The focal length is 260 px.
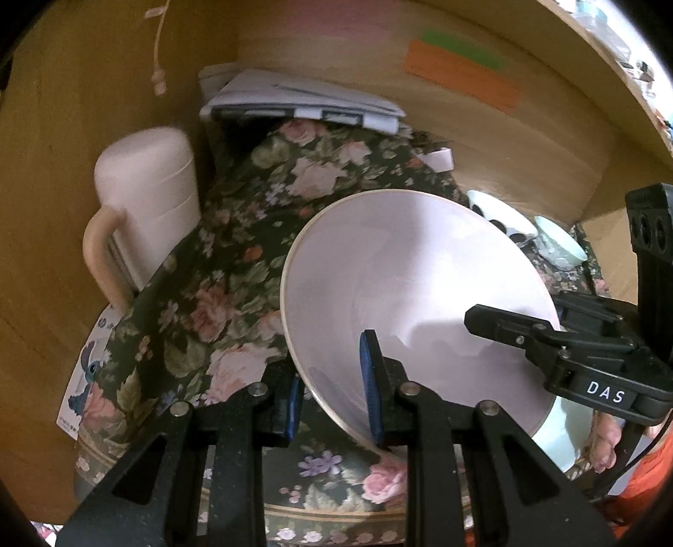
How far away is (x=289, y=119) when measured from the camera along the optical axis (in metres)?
0.243

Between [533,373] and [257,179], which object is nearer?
[533,373]

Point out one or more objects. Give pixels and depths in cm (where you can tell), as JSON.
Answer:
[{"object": "floral-clothed bench", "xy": [232, 270], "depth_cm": 24.2}, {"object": "mint bowl", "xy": [562, 249]}]

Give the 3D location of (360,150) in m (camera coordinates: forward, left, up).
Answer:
(0.275, -0.028, 0.140)

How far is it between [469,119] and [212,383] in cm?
49.5

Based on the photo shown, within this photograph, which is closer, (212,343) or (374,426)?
(374,426)

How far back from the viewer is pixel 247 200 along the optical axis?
28.9 centimetres

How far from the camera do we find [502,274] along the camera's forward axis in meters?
0.151

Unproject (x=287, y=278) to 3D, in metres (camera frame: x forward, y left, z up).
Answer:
(0.105, 0.020, -0.002)

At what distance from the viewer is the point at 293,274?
109mm

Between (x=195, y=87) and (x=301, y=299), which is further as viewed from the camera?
(x=195, y=87)

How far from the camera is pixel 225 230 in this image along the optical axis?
0.812 feet

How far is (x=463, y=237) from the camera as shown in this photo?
0.534ft

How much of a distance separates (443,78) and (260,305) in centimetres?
41.5

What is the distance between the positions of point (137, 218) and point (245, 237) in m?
0.144

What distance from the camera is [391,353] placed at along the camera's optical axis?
0.142 m

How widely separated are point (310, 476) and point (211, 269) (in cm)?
18.5

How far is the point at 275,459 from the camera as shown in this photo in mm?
138
